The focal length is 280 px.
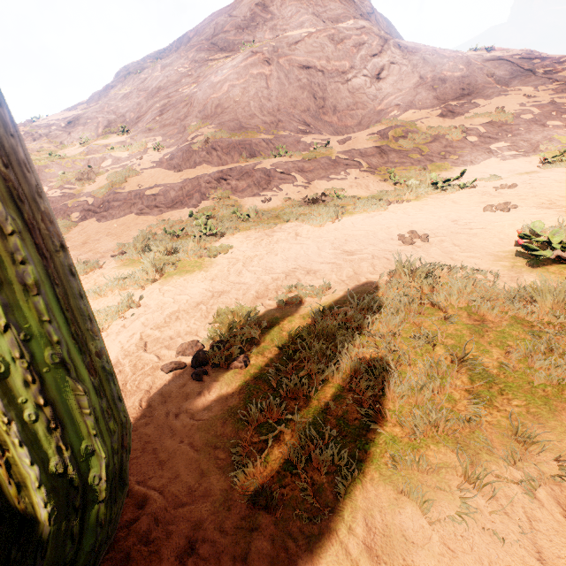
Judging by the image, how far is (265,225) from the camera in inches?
300

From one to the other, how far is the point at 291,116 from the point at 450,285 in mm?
17443

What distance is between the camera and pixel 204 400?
208 cm

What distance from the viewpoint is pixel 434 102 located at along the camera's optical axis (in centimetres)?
1703

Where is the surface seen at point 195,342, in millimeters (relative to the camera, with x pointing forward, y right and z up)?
(2707, -833, -571)

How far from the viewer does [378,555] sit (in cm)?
107

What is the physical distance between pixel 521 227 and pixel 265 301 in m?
4.21

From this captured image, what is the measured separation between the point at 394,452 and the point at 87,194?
16345mm

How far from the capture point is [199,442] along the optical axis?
1.68 m

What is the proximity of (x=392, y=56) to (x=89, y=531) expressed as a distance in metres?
26.2

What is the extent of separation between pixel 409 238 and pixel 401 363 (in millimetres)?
3350

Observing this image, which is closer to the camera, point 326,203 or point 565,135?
point 326,203

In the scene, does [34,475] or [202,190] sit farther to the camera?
[202,190]

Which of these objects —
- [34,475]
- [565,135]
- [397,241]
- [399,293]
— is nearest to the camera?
[34,475]

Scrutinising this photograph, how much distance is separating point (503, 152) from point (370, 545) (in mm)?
15661

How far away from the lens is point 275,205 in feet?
34.5

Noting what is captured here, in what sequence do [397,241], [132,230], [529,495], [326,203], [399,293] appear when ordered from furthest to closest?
[132,230] → [326,203] → [397,241] → [399,293] → [529,495]

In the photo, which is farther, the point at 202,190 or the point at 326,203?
the point at 202,190

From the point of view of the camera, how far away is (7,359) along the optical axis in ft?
2.22

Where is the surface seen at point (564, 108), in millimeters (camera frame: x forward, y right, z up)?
(13484, 13421, 8322)

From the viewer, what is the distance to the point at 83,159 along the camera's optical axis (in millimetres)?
16750

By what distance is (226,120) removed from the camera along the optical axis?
661 inches

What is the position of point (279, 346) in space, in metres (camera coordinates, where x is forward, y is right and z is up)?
(2.52, -0.04, -0.56)
